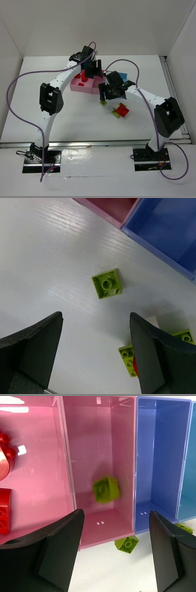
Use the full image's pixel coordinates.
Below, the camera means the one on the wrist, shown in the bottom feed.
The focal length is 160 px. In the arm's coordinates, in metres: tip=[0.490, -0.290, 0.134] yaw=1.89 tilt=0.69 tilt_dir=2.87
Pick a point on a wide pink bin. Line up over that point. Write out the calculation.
Wide pink bin: pixel (35, 469)
Where the gripper would land: (87, 485)
Offset right in the image ≈ -0.067 m
Offset up in the image ≈ 0.029 m
Image right, in the arm's axes = (cos(yaw), sin(yaw)) = (cos(1.89), sin(1.89)) = (-0.314, 0.949)
Image up, in the arm's axes = (-sin(yaw), cos(yaw)) = (-0.949, -0.314)
Move = offset right × image right + offset up × image up = -0.067 × (-0.314, 0.949) + 0.029 × (-0.949, -0.314) = (-0.006, -0.073) m
Target = tip + move = (0.490, -0.290) + (-0.006, -0.073) = (0.484, -0.363) m
Distance to move = √((-0.006)² + (-0.073)²) = 0.073 m
Lined up before the move (within 0.02 m)? 0.073 ≥ 0.02, so no
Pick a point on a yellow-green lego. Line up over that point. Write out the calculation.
Yellow-green lego: pixel (106, 489)
Where the gripper would land: (87, 485)
Offset right in the image ≈ 0.024 m
Offset up in the image ≈ -0.004 m
Image right, in the arm's axes = (cos(yaw), sin(yaw)) = (cos(1.89), sin(1.89)) = (-0.314, 0.949)
Image up, in the arm's axes = (-sin(yaw), cos(yaw)) = (-0.949, -0.314)
Move = offset right × image right + offset up × image up = 0.024 × (-0.314, 0.949) + (-0.004) × (-0.949, -0.314) = (-0.004, 0.024) m
Target = tip + move = (0.490, -0.290) + (-0.004, 0.024) = (0.486, -0.266) m
Distance to move = √((-0.004)² + 0.024²) = 0.024 m
Lined up before the move (within 0.02 m)? 0.024 ≥ 0.02, so no
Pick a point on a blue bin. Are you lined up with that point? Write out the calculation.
Blue bin: pixel (161, 457)
Where the gripper would land: (87, 485)
Offset right in the image ≈ 0.114 m
Offset up in the image ≈ 0.040 m
Image right, in the arm's axes = (cos(yaw), sin(yaw)) = (cos(1.89), sin(1.89)) = (-0.314, 0.949)
Image up, in the arm's axes = (-sin(yaw), cos(yaw)) = (-0.949, -0.314)
Move = offset right × image right + offset up × image up = 0.114 × (-0.314, 0.949) + 0.040 × (-0.949, -0.314) = (-0.074, 0.096) m
Target = tip + move = (0.490, -0.290) + (-0.074, 0.096) = (0.416, -0.194) m
Distance to move = √((-0.074)² + 0.096²) = 0.121 m
Lined up (within 0.02 m)? 0.121 ≥ 0.02, so no
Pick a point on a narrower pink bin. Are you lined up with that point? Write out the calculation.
Narrower pink bin: pixel (100, 436)
Where the gripper would land: (87, 485)
Offset right in the image ≈ 0.022 m
Offset up in the image ≈ 0.071 m
Image right, in the arm's axes = (cos(yaw), sin(yaw)) = (cos(1.89), sin(1.89)) = (-0.314, 0.949)
Image up, in the arm's axes = (-sin(yaw), cos(yaw)) = (-0.949, -0.314)
Move = offset right × image right + offset up × image up = 0.022 × (-0.314, 0.949) + 0.071 × (-0.949, -0.314) = (-0.074, -0.001) m
Target = tip + move = (0.490, -0.290) + (-0.074, -0.001) = (0.416, -0.291) m
Distance to move = √((-0.074)² + (-0.001)²) = 0.074 m
Lined up (within 0.02 m)? 0.074 ≥ 0.02, so no
